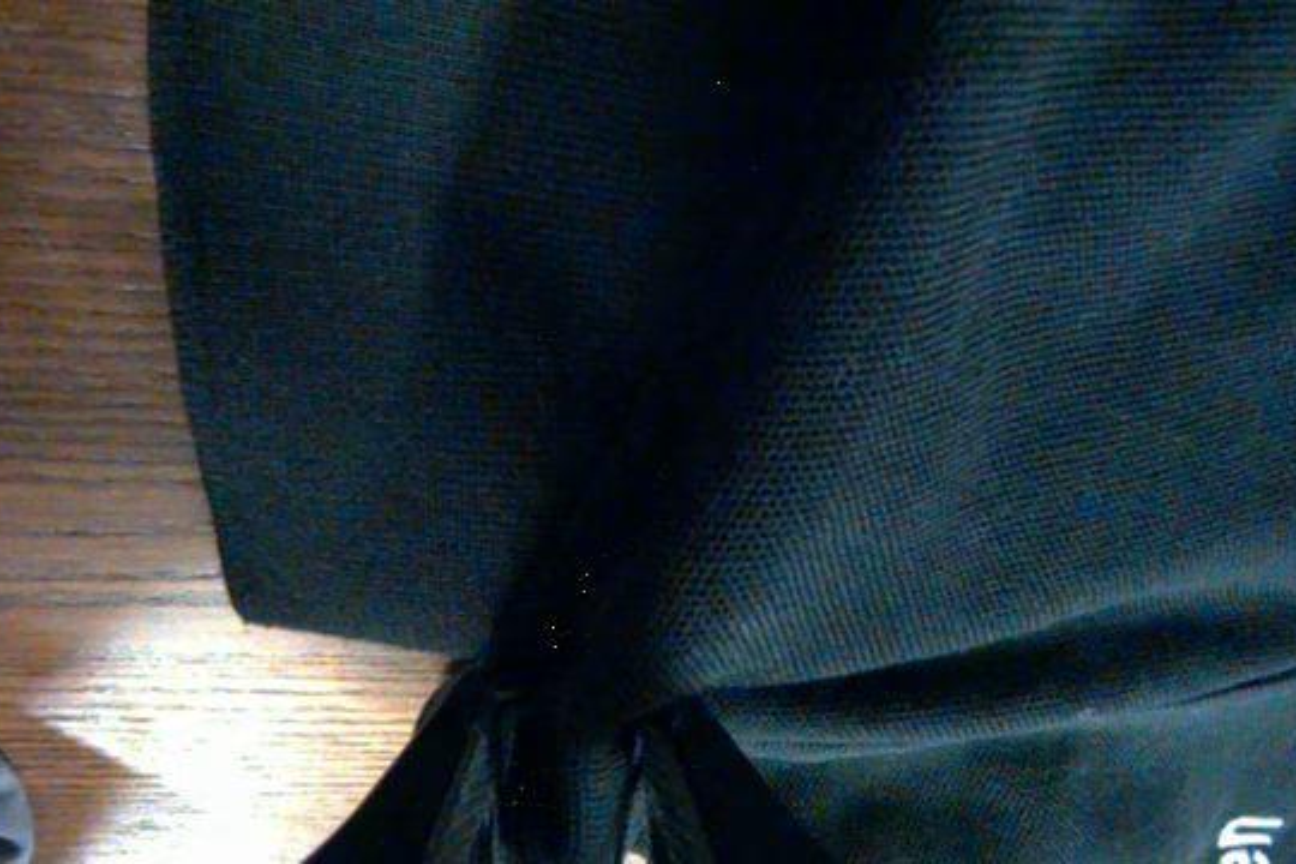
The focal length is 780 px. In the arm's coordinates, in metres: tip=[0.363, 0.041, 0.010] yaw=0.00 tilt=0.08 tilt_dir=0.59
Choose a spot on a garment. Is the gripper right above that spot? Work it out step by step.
Garment: at (759, 334)
Spot straight below the gripper: (567, 637)
Error right in the picture: about 0.021 m
Error up in the picture: about 0.044 m
Picture right, in the arm's axes = (cos(yaw), sin(yaw)) = (cos(0.00), sin(0.00)) = (1.000, 0.000)
Picture up, in the arm's axes = (-sin(yaw), cos(yaw)) = (0.000, 1.000)
Move = error right * picture right + error up * picture up = 0.021 * (1.000, 0.000) + 0.044 * (0.000, 1.000) = (0.021, 0.044) m
Target = tip + move = (0.363, 0.041) + (0.021, 0.044) = (0.384, 0.085) m
Distance to move = sqrt(0.021^2 + 0.044^2) = 0.049 m
Lined up (within 0.02 m)? 0.049 >= 0.02, so no
